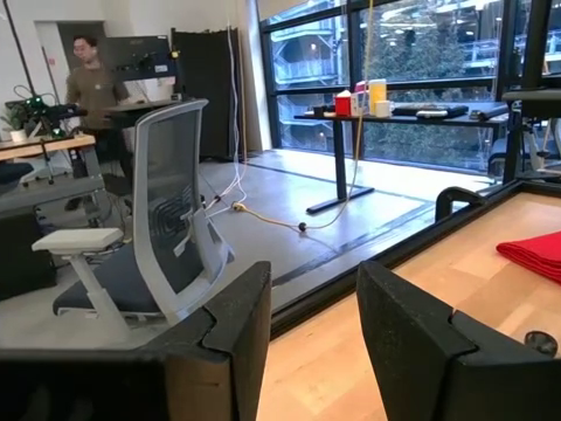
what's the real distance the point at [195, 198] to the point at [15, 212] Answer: around 1.56 m
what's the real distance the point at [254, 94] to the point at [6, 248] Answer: around 3.37 m
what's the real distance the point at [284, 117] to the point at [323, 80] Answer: around 0.79 m
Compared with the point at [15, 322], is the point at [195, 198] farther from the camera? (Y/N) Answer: N
